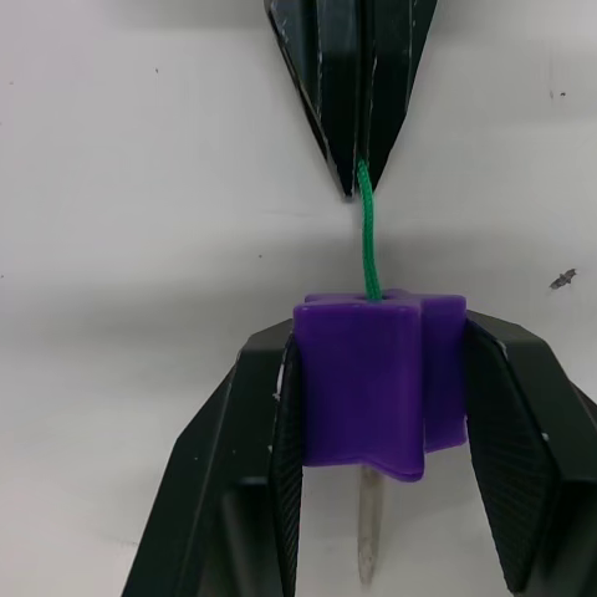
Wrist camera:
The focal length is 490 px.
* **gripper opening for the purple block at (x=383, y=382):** 3 centimeters.
